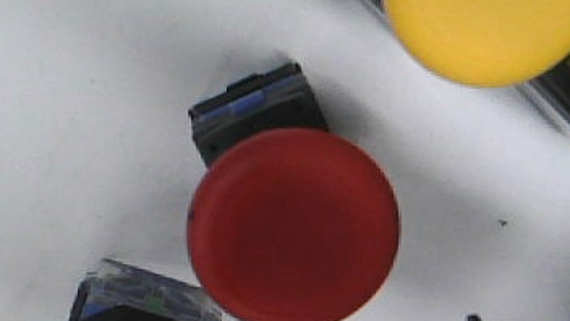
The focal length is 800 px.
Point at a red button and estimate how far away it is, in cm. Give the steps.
Location: (293, 221)
Opposite edges: (188, 229), (399, 229)
Span in pixels = 399 - 188 = 211 px
Real span: about 3.8 cm
Distance = focal length * real span / span in pixels = 800 * 3.8 / 211 = 14.4 cm
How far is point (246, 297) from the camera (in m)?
0.144
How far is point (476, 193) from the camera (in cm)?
22.7
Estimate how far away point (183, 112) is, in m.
0.209
